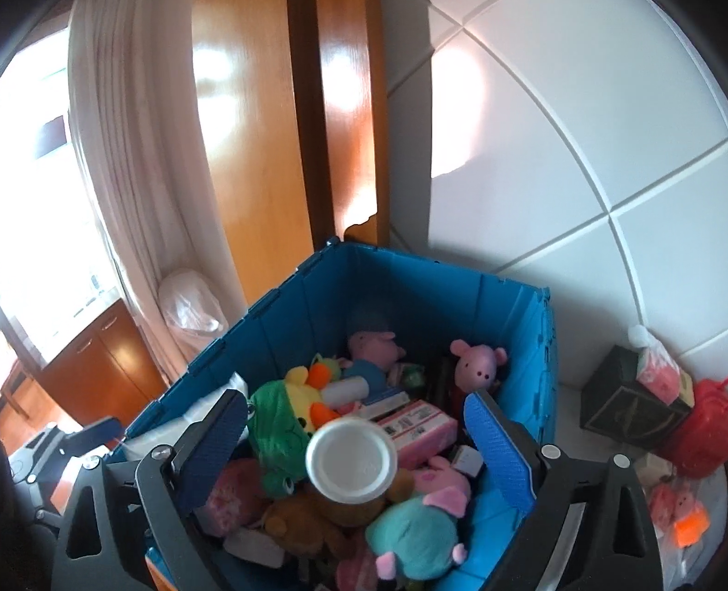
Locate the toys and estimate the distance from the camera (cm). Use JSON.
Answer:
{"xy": [280, 430], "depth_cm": 26.3}

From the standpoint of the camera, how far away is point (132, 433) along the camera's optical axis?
0.210m

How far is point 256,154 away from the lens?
488 millimetres

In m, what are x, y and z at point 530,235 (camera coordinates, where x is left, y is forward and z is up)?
(-0.321, 0.473, 0.119)

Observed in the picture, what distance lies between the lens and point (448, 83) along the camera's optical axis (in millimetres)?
385

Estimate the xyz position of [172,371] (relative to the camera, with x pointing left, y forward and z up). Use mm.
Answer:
(912, 1095, -352)

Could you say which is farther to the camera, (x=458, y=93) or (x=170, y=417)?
(x=458, y=93)

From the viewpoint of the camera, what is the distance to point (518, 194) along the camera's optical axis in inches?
17.51

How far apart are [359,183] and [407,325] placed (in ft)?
0.958

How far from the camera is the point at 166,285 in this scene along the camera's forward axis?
97.8cm

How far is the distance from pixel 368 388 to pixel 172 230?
1.105 meters

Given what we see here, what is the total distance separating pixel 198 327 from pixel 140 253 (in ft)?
1.292

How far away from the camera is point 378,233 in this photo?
0.527 meters

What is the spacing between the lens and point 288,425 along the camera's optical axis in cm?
26.9

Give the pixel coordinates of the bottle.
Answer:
[351,462]

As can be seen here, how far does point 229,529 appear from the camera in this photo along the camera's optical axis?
243mm

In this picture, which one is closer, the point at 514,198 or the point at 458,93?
the point at 458,93

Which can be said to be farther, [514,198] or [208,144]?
[208,144]

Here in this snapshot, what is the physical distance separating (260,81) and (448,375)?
651 millimetres
